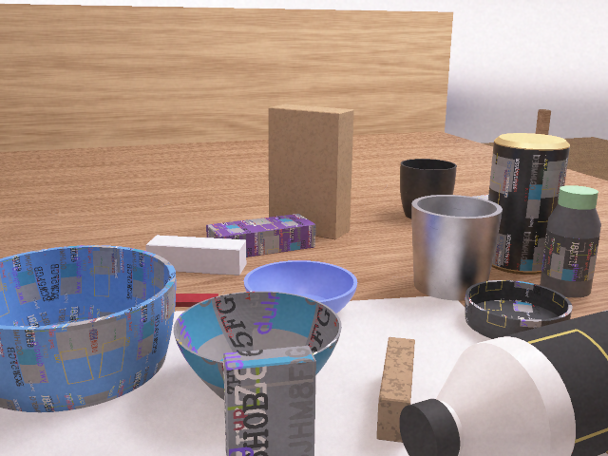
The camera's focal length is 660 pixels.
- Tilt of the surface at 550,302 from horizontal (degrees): 87 degrees
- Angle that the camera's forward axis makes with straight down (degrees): 73 degrees
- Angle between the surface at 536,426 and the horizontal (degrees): 74 degrees
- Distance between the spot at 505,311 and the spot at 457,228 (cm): 7.6 centimeters
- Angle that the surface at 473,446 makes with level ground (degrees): 85 degrees
